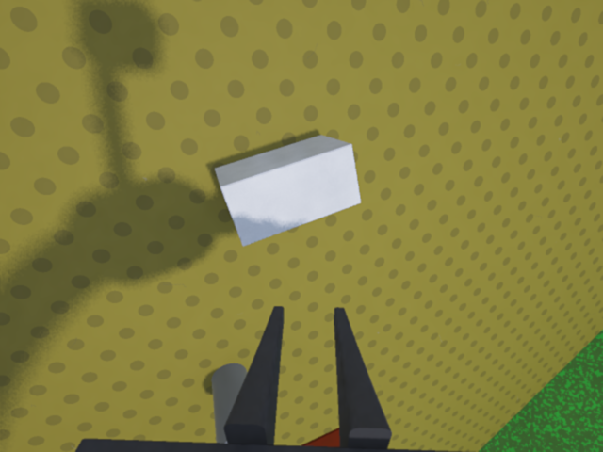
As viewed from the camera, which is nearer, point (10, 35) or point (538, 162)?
point (10, 35)

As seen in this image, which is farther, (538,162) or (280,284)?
(538,162)

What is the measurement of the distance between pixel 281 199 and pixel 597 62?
39.4cm

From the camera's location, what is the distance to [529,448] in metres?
0.569

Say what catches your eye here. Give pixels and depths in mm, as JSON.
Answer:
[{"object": "box", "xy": [289, 186], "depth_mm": 211}, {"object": "cylinder", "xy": [225, 395], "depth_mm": 295}]

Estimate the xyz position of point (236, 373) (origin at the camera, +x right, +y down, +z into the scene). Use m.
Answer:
(-0.067, 0.154, 0.319)

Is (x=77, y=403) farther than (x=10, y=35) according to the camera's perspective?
Yes

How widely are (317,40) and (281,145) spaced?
0.277ft

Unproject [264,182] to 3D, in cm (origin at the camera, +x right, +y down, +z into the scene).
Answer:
(-2.5, -2.9, 20.4)

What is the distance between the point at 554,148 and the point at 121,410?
55.9cm

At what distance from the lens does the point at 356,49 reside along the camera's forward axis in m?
0.248

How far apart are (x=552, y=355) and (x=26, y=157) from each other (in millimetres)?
795

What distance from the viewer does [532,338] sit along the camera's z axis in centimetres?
51.6

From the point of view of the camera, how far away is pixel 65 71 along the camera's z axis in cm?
19.5

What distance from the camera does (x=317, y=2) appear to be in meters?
0.226

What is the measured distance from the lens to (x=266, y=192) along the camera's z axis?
0.207 m

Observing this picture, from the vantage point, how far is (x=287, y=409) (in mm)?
386

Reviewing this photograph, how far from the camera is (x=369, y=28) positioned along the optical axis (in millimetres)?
245
